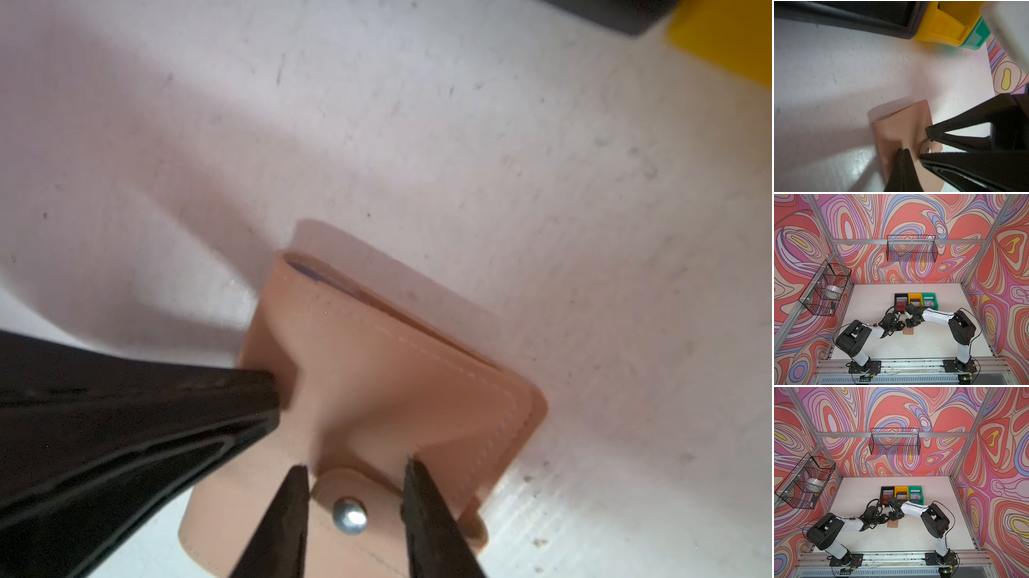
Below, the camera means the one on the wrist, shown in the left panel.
claw tip to the round metal snap button at x=350, y=515 distance:
10 millimeters
